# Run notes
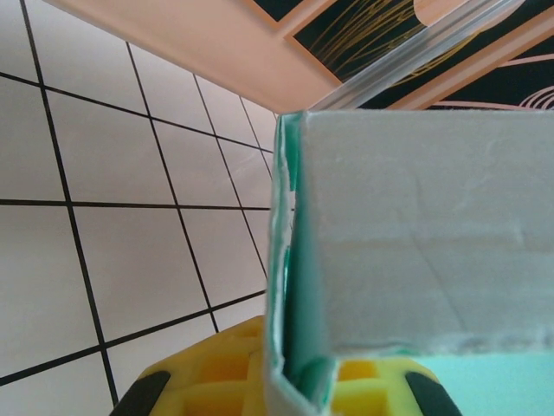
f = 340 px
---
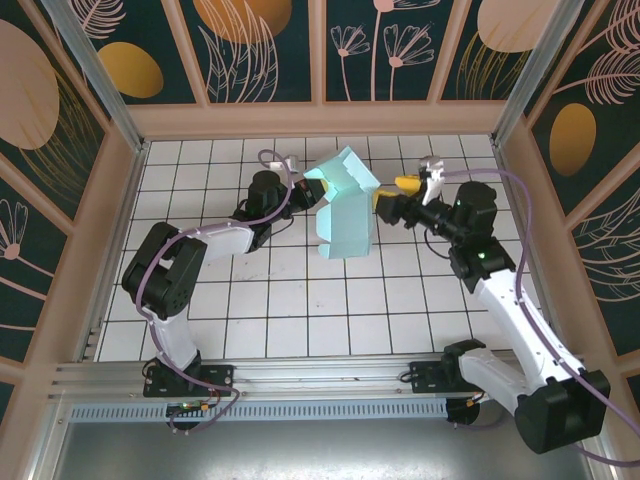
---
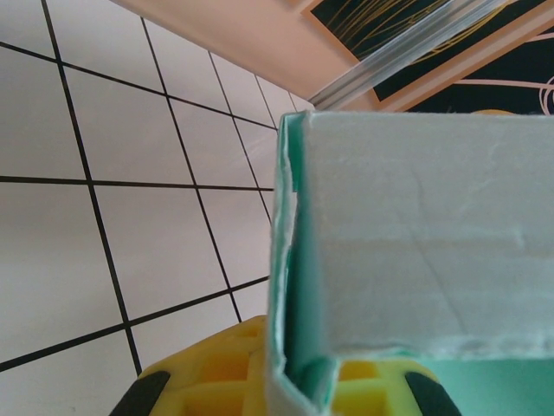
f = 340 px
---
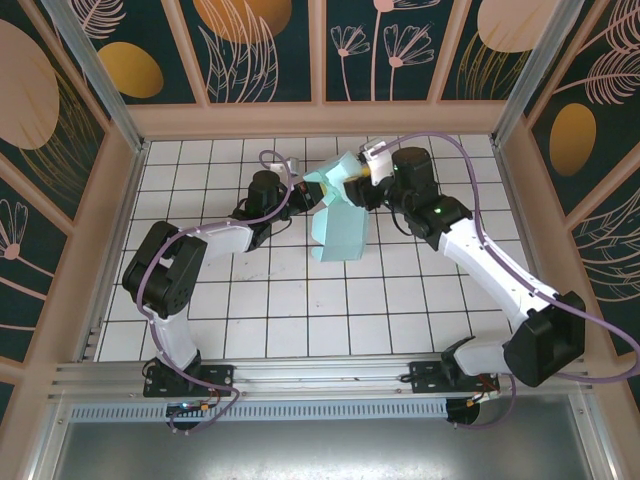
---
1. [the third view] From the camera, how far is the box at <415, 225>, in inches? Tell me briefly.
About 2.3 inches.
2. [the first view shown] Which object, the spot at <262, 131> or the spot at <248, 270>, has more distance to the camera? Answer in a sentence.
The spot at <262, 131> is farther.
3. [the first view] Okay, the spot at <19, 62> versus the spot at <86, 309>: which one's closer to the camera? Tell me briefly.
The spot at <86, 309>, by the look of it.
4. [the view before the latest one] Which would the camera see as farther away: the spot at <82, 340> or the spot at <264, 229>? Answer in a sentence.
The spot at <264, 229> is more distant.
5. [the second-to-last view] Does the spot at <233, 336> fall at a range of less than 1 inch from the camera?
No
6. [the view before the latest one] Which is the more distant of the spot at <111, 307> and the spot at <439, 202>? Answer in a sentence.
The spot at <111, 307> is more distant.
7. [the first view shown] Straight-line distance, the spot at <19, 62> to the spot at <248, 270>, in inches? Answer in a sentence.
It's about 10.4 inches.
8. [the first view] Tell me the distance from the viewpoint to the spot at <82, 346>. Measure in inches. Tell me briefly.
Depth: 8.1 inches.
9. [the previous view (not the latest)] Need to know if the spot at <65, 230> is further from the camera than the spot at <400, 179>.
Yes
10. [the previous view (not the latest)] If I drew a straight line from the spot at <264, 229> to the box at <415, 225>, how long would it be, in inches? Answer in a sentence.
They're about 12.7 inches apart.
